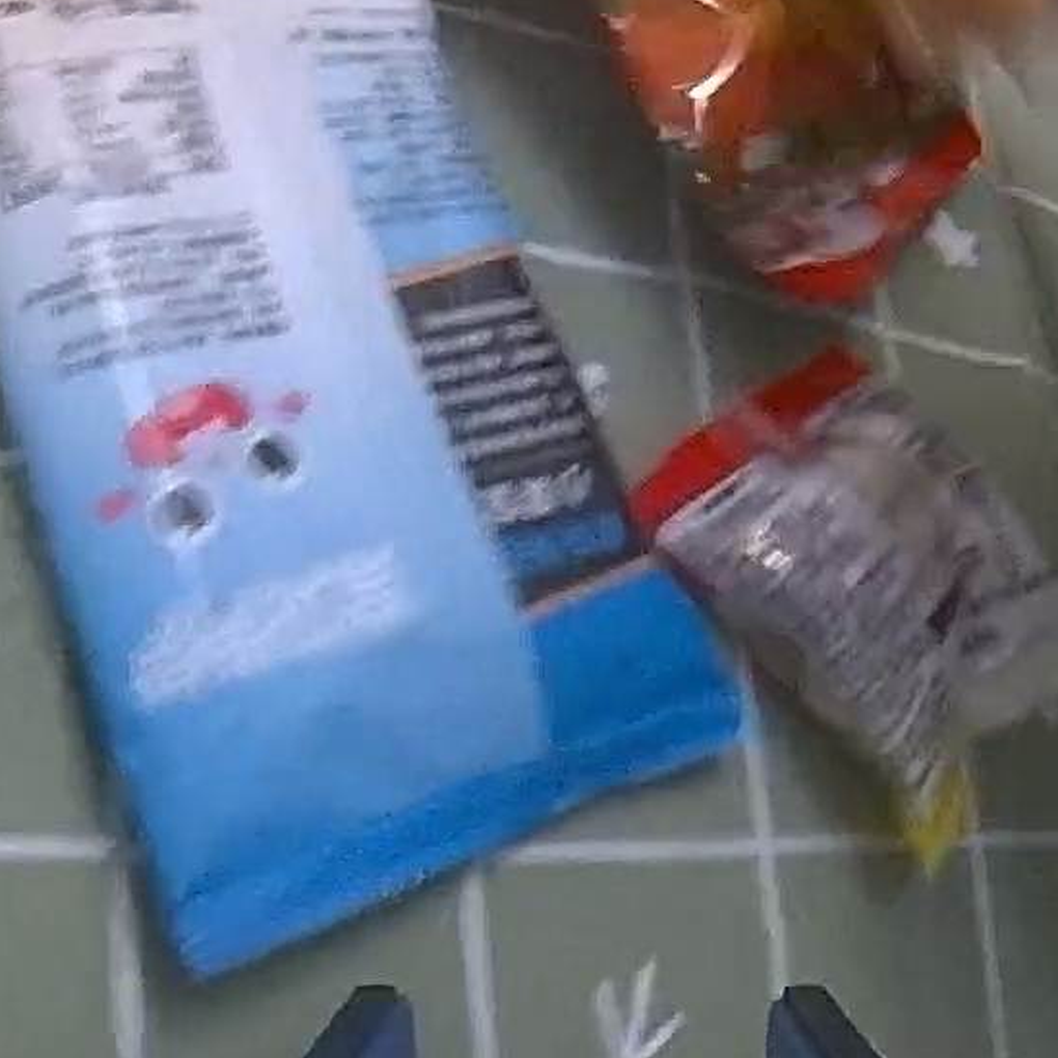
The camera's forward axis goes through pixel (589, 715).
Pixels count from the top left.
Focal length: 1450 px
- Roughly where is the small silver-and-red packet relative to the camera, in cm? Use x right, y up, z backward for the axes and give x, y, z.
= (4.8, 2.0, -23.3)
